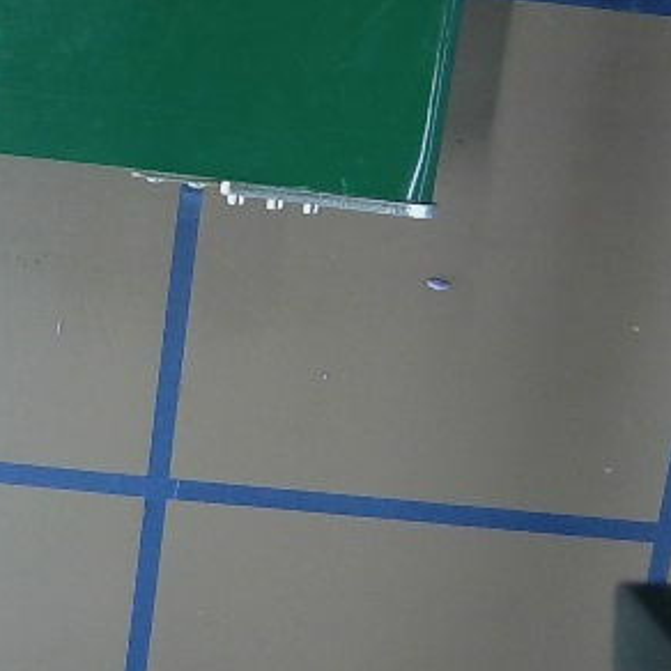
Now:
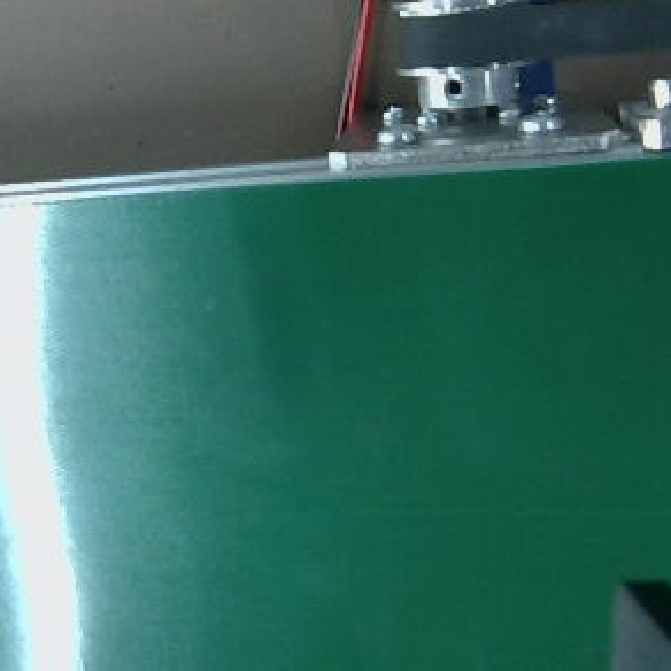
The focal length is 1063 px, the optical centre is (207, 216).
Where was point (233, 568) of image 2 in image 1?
out of view
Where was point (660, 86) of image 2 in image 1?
out of view
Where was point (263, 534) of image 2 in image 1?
out of view
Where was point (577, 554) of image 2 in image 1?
out of view
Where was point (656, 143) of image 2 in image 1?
out of view
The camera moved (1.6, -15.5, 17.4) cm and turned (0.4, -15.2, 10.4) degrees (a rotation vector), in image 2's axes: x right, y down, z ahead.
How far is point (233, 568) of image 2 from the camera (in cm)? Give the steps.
In image 1: out of view, so can't triangulate
Estimated depth ≈ 20.6 cm
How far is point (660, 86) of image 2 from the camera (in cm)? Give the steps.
In image 1: out of view, so can't triangulate
Estimated depth ≈ 17.9 cm
